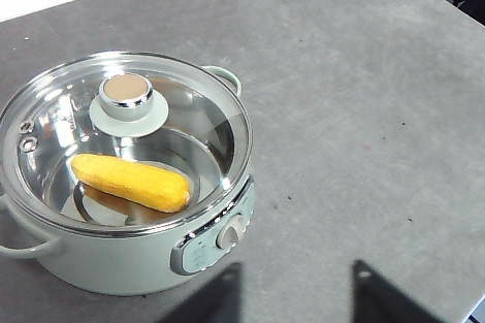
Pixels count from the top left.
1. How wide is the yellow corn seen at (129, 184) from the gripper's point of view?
To fit around the yellow corn seen at (129, 184), the fingers should spread 4.3 cm.
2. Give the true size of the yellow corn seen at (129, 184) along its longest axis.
The actual length of the yellow corn seen at (129, 184) is close to 13.6 cm.
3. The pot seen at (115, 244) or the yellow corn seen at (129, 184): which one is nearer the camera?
Of the pot seen at (115, 244) and the yellow corn seen at (129, 184), nearest the camera position is the pot.
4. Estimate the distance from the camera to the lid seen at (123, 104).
The camera depth at the lid seen at (123, 104) is 41.2 cm.
